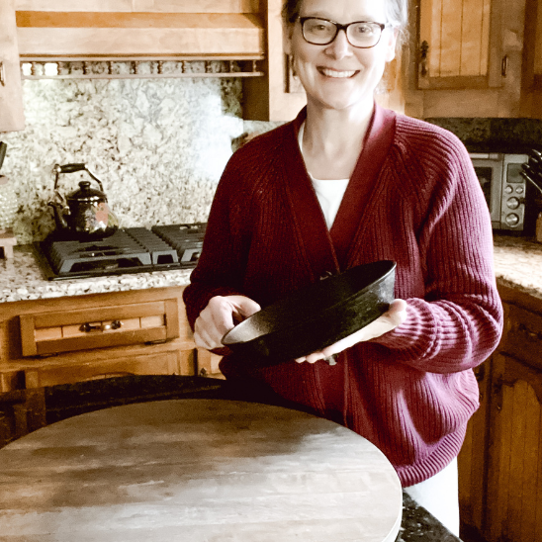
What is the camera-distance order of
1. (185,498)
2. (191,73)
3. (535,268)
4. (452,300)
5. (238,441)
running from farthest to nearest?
(191,73), (535,268), (452,300), (238,441), (185,498)

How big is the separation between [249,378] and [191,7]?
148cm

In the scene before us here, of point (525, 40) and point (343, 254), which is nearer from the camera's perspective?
point (343, 254)

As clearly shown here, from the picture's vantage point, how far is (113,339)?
214 cm

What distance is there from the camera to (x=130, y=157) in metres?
2.63

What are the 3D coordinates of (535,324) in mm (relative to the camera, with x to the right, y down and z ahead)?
(721, 147, 1938)

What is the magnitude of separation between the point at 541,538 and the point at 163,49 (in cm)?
183

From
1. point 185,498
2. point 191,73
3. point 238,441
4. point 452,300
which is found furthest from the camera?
point 191,73

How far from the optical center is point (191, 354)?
2.24 m

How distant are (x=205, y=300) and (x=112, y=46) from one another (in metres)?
1.26

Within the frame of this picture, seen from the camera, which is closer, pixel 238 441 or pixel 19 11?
pixel 238 441

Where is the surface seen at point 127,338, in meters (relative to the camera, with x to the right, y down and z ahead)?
(-0.44, 0.21, 2.15)

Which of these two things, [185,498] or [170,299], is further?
[170,299]

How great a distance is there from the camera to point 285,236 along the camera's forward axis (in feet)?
3.86

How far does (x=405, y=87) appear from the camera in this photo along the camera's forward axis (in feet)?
8.21

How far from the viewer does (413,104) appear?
2510 mm

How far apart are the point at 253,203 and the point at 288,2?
1.16ft

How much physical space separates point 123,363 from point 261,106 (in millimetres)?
1031

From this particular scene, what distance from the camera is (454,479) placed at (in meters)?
1.20

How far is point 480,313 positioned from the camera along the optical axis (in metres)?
1.07

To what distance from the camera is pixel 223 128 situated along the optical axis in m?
2.74

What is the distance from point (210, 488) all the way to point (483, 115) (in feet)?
6.49

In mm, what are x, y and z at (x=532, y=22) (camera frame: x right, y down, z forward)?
(838, -798, 2284)
